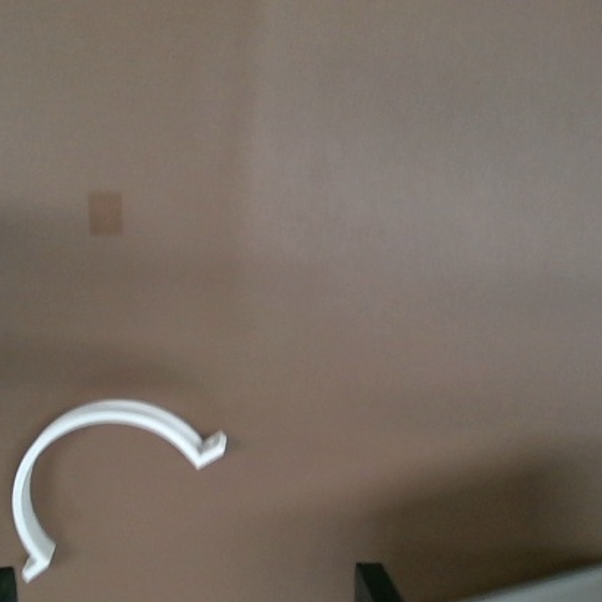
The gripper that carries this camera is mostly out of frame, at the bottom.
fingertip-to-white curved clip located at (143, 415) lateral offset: 5.4 centimetres to the left
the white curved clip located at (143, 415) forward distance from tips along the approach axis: 27.9 centimetres
